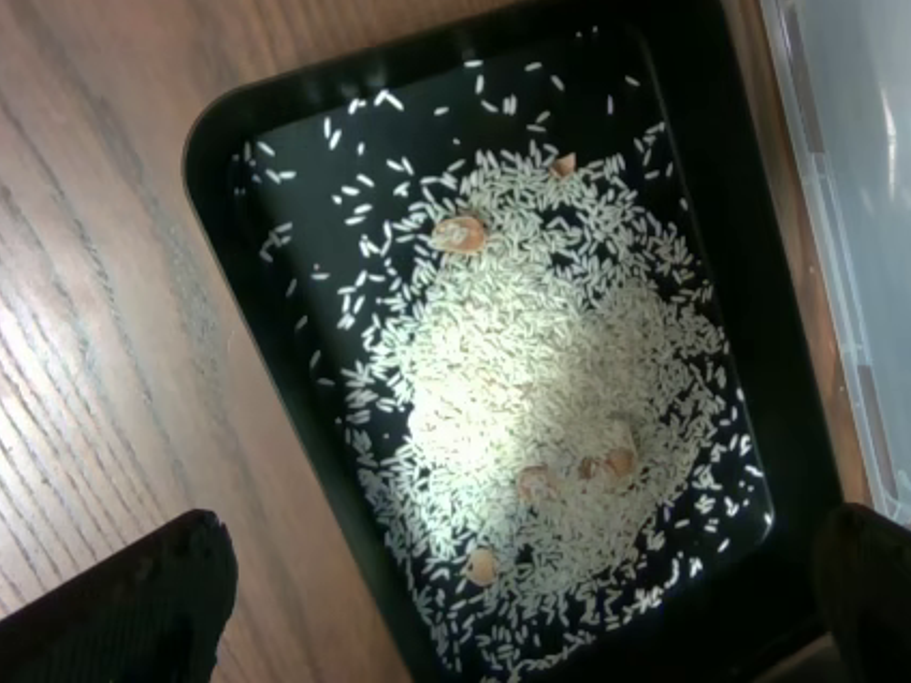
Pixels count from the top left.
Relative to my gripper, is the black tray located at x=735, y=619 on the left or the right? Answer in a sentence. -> From the hand's current position, the black tray located at x=735, y=619 is to the right.
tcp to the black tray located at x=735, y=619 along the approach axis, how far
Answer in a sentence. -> Counting only the direction the gripper points, the black tray located at x=735, y=619 is ahead of the jaw tips by 0.154 metres.
